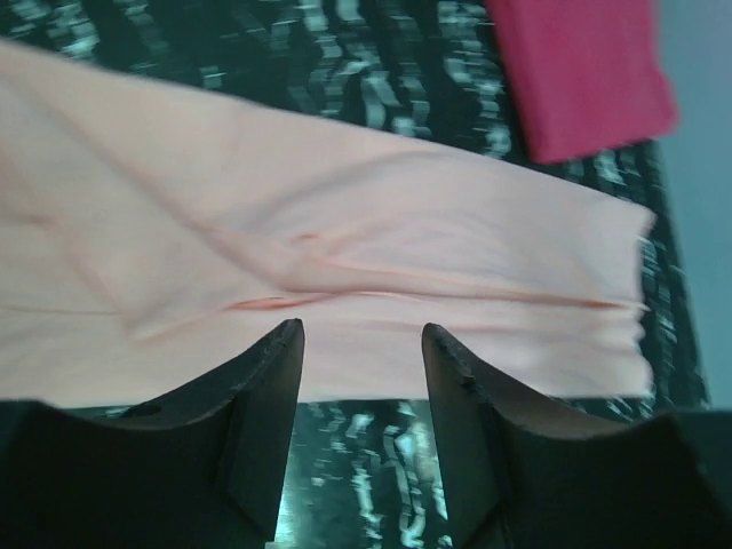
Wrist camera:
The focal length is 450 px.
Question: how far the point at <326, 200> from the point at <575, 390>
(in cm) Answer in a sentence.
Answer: In the real scene, the point at <326, 200> and the point at <575, 390> are separated by 31.1 cm, point to point.

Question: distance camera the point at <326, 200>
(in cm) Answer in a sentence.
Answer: Looking through the camera, the point at <326, 200> is about 34.8 cm away.

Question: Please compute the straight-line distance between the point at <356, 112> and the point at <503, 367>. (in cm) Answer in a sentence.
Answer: As the crow flies, the point at <356, 112> to the point at <503, 367> is 26.0 cm.

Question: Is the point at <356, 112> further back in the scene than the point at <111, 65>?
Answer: Yes

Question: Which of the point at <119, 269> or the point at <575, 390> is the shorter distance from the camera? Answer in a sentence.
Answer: Of the point at <119, 269> and the point at <575, 390>, nearest the camera position is the point at <119, 269>.

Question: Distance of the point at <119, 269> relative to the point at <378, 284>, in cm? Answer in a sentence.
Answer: A string stretched from the point at <378, 284> to the point at <119, 269> would measure 18.4 cm.

